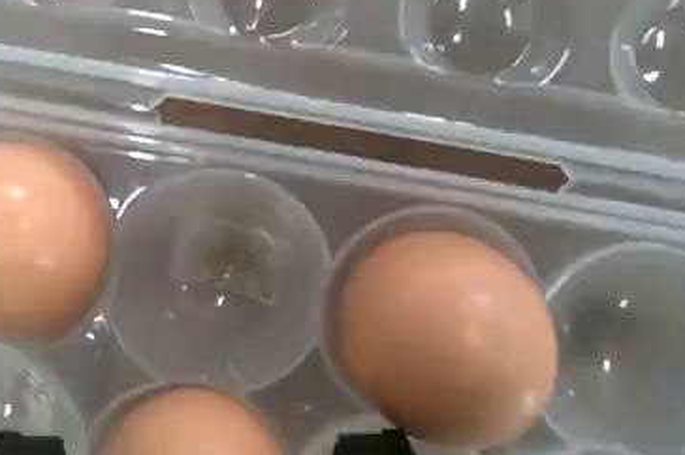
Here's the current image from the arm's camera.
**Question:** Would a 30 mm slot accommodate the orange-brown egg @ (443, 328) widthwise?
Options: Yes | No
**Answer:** No

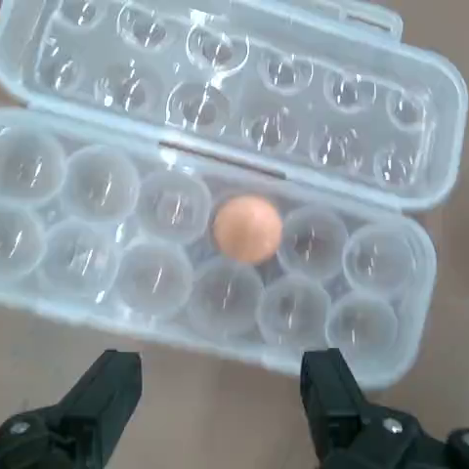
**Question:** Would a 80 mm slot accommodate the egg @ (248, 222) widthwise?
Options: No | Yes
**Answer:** Yes

